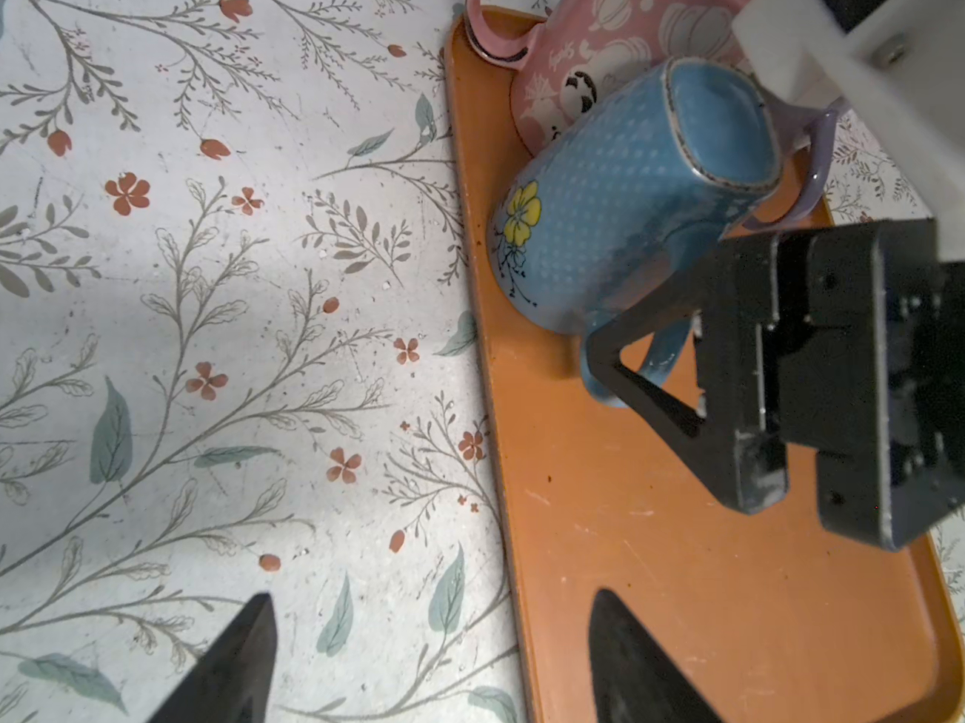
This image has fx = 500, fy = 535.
Q1. Should an alarm that triggers when the yellow flower seen at (522, 214) is right of the gripper in the camera view stay silent?
A1. no

Q2. After a left-right mirror of this image, would the pink ghost-print mug seen at (629, 7) sit in the right or left half?
A2. left

Q3. Which of the yellow flower seen at (522, 214) or the pink ghost-print mug seen at (629, 7) leaves more empty space between itself and the bottom of the image?
A3. the pink ghost-print mug

Q4. Is the flat orange plastic tray seen at (720, 621) farther from the right or left edge of the photo?
A4. left

Q5. From the camera's view, to sweep the yellow flower seen at (522, 214) away from the gripper, do you sweep to the left?
A5. no

